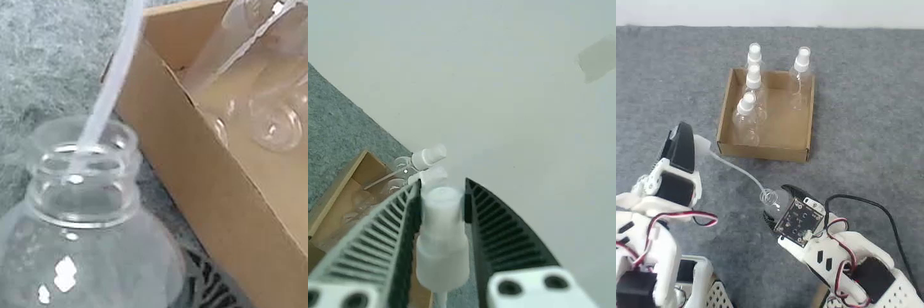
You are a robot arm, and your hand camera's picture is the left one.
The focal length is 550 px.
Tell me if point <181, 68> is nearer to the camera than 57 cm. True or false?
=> True
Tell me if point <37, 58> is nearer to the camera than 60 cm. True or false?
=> True
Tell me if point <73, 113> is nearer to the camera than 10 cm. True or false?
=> False
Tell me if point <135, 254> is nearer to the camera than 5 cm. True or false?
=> False
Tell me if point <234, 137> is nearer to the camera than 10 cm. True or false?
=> False
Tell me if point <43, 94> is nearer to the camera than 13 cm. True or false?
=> False
